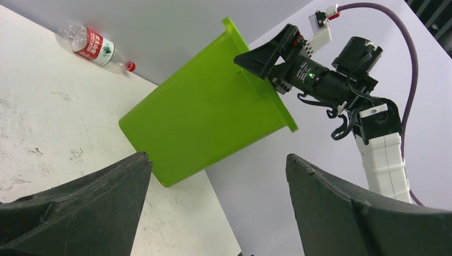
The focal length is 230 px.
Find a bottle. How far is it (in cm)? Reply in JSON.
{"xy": [77, 38], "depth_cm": 57.0}
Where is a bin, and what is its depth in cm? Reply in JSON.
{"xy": [214, 109], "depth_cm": 53.3}
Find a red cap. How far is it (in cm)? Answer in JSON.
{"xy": [130, 66], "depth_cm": 74.7}
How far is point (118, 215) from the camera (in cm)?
10.4
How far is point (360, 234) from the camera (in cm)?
6.6
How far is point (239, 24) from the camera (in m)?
0.850
